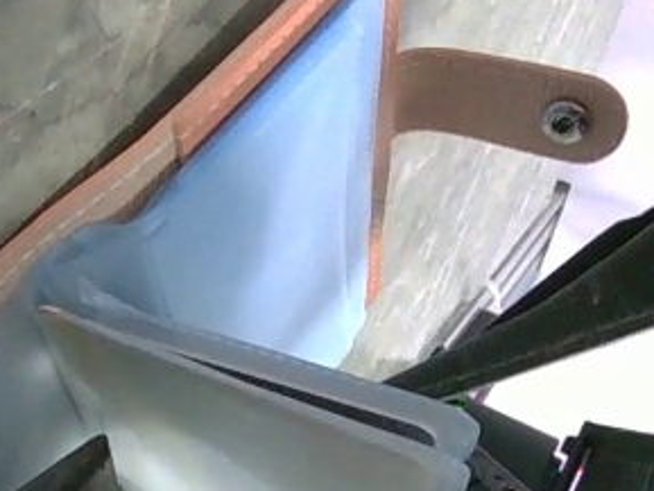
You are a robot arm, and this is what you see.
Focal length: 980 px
the spot at <236, 297> depth estimate (meters):
0.18
the spot at <324, 338>/the spot at <345, 383> closer to camera:
spot at <345, 383>
depth reading for the spot at <295, 10> (meters):
0.16
the spot at <145, 304> camera range (meters):
0.15
dist the spot at <324, 338> to the spot at <295, 10> (meters):
0.09
the spot at <93, 347> observed depth (meters):
0.13
